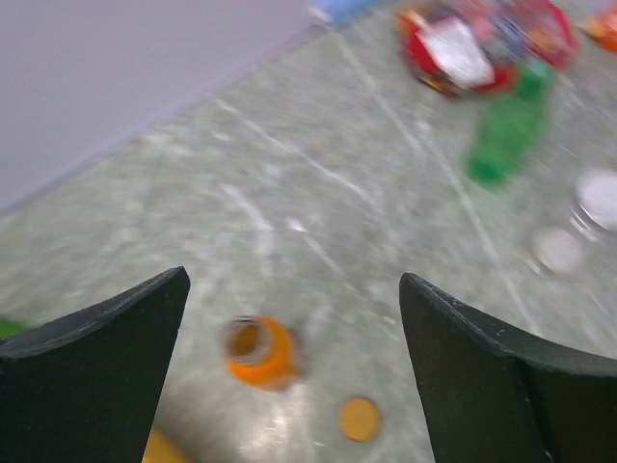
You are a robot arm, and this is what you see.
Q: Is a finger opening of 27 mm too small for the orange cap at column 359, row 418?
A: Yes.
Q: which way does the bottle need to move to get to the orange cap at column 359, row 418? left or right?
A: Right.
